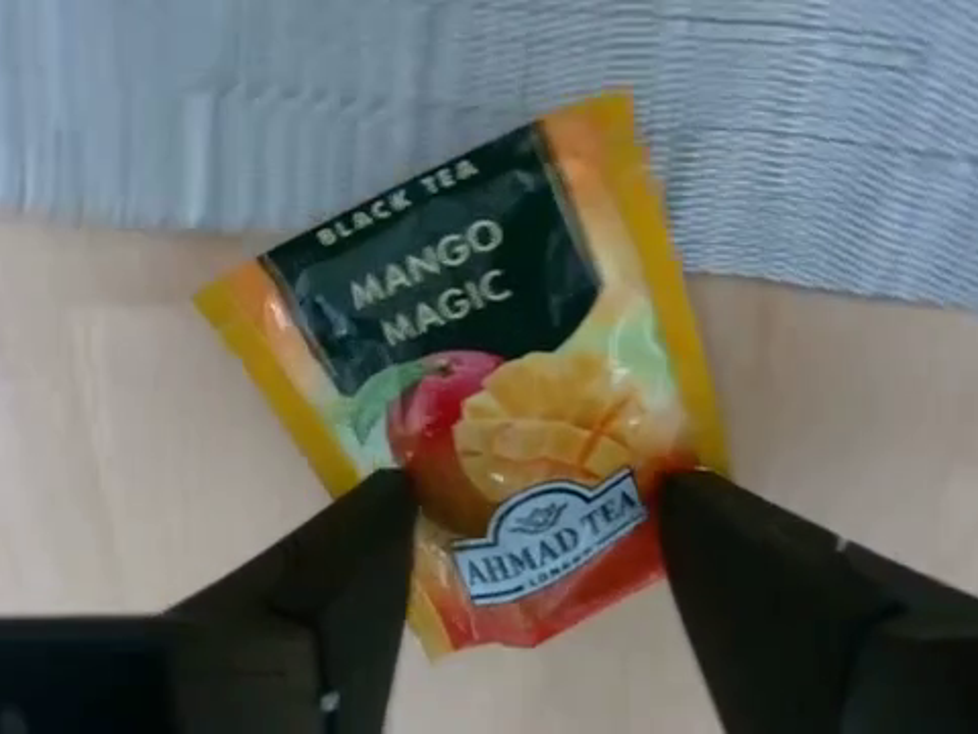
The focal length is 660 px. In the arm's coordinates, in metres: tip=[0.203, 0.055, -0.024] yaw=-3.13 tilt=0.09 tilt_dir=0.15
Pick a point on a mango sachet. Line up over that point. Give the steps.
Mango sachet: pixel (490, 368)
Going straight down, the gripper lands at: (542, 483)
Gap right in the image ≈ -0.008 m
Gap up in the image ≈ 0.024 m
Image right, in the arm's axes = (cos(yaw), sin(yaw)) = (cos(-3.13), sin(-3.13)) = (-1.000, -0.012)
Image up, in the arm's axes = (-sin(yaw), cos(yaw)) = (0.012, -1.000)
Move = gap right * image right + gap up * image up = -0.008 * (-1.000, -0.012) + 0.024 * (0.012, -1.000) = (0.008, -0.024) m
Goal = tip + move = (0.203, 0.055) + (0.008, -0.024) = (0.211, 0.031) m
Length of the move = sqrt(0.008^2 + (-0.024)^2) = 0.025 m
Lined up before the move (within 0.02 m)? 0.025 >= 0.02, so no
